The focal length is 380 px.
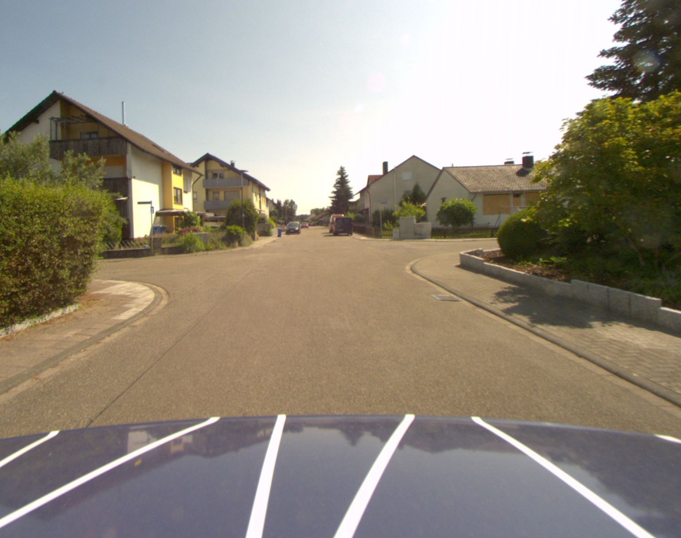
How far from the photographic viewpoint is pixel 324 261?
50.5ft

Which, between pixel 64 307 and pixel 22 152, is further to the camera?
pixel 22 152

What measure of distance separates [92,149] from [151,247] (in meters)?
9.40

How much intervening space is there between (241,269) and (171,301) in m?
5.14

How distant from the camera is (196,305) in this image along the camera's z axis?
7.91 meters

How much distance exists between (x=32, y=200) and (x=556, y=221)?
32.6ft

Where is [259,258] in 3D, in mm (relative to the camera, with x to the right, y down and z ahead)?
(-3934, -528, 17489)

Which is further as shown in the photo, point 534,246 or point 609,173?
point 534,246

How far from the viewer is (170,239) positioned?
25043 millimetres

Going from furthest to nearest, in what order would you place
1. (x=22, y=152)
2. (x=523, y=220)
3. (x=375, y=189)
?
1. (x=375, y=189)
2. (x=523, y=220)
3. (x=22, y=152)

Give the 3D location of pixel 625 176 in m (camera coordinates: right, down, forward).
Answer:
(4.82, -1.65, 7.28)

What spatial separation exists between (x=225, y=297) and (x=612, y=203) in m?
7.78

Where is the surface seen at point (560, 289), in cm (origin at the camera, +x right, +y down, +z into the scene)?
(402, 33, 797)

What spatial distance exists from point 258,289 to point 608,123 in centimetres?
817

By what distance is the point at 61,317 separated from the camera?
6.19 metres

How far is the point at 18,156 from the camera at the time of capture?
640 centimetres

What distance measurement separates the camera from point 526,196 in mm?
32482

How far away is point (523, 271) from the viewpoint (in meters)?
10.3

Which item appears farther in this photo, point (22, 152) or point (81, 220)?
point (22, 152)

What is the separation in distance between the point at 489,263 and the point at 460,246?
30.9ft

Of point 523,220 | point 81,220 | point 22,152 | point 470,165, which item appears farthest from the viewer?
point 470,165

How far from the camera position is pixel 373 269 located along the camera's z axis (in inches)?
513

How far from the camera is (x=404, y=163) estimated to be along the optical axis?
2099 inches
